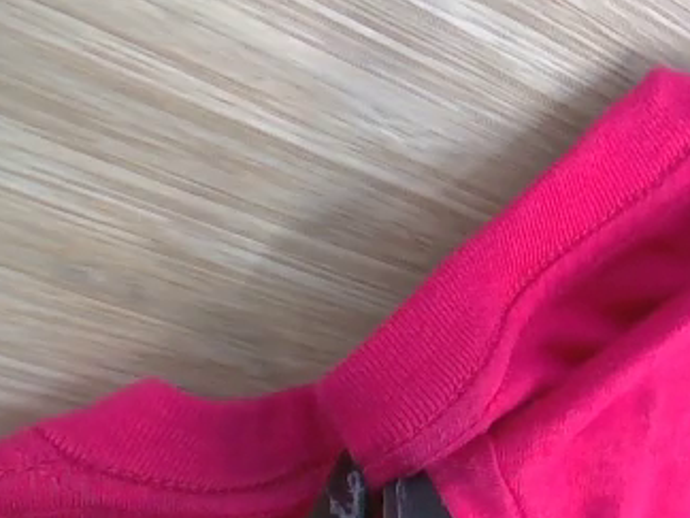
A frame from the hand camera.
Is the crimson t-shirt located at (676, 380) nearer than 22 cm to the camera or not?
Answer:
Yes.
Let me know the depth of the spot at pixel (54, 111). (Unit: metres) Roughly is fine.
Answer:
0.13 m.
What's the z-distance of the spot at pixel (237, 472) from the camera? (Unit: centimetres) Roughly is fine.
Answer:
14 cm.
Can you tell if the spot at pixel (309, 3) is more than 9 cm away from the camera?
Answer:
Yes.
